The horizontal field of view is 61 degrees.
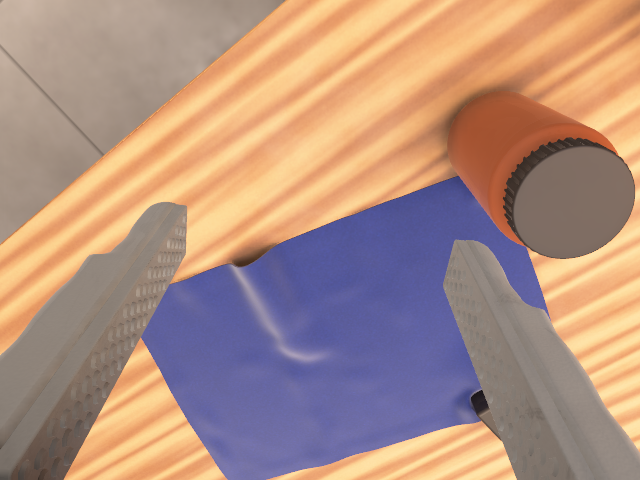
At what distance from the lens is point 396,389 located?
1.504ft

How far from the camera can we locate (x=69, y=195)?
39.2 centimetres

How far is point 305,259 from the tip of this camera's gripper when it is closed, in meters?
0.241

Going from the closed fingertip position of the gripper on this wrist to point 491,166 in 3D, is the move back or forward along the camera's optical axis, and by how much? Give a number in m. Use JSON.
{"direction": "forward", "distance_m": 0.104}

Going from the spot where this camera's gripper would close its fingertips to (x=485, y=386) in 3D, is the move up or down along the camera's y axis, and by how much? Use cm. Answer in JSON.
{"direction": "down", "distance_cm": 3.2}

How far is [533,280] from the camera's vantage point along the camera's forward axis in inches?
16.24

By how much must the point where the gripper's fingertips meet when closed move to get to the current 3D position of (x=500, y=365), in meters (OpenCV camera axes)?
(0.039, 0.025, -0.051)

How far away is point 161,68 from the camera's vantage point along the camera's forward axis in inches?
42.06

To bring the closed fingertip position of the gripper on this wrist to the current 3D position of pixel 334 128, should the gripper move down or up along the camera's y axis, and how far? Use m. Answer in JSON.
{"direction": "up", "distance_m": 0.077}

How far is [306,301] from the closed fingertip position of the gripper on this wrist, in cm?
25.8

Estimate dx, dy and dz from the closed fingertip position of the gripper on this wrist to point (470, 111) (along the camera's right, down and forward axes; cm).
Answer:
(9.5, -8.3, 17.3)

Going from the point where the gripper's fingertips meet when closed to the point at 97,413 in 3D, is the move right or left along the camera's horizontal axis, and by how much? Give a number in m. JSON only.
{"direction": "left", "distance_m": 0.042}

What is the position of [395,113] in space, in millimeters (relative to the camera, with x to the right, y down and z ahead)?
(50, -84, 363)

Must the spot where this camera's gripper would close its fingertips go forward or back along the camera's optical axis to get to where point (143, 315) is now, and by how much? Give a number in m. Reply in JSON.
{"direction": "back", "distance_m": 0.039}

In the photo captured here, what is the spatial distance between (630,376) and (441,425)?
0.160 metres

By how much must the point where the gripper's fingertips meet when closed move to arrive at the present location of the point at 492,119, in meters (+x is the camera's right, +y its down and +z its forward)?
(0.097, -0.069, 0.137)

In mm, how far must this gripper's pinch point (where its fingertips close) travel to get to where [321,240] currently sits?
233

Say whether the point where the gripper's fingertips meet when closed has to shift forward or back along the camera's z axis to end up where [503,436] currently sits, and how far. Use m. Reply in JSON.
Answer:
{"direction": "back", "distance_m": 0.055}

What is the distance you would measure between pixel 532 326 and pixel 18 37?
119.2cm

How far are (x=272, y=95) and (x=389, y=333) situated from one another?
206 mm
